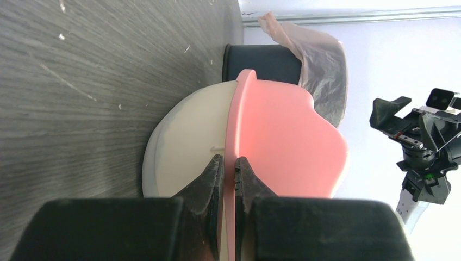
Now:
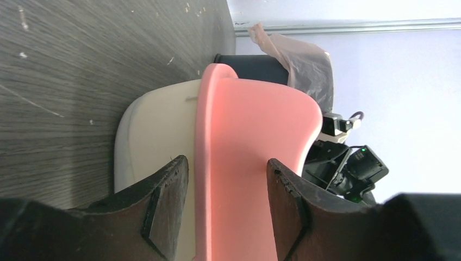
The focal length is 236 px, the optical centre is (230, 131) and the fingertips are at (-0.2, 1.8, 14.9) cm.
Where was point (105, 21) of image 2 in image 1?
[130, 5]
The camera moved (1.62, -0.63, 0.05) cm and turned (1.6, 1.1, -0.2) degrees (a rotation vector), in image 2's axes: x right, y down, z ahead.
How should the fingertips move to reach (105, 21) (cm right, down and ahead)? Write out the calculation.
In image 1: (130, 5)
Lens distortion: small
Without the rotation = (130, 5) rotated by (-1.6, -1.1, 0.2) degrees = (127, 12)
Parallax in x = 127 - 105 = 22 px
Pixels from centre = 127 - 230 = -103 px
Depth = (focal length * move right - pixels from centre * move ahead) / parallax = (236 * 1.62 - (-103) * 0.05) / 22 = (382.32 - (-5.15)) / 22 = 387.47 / 22 = 17.6 cm
Right of the camera: about -9.4 cm
Down from the camera: about -8.4 cm
Offset = (right, down, depth) - fingertips = (-9.4, -8.4, 17.6) - (-0.2, 1.8, 14.9) = (-9.2, -10.2, 2.7) cm
If I closed now, would that point be between the fingertips? no
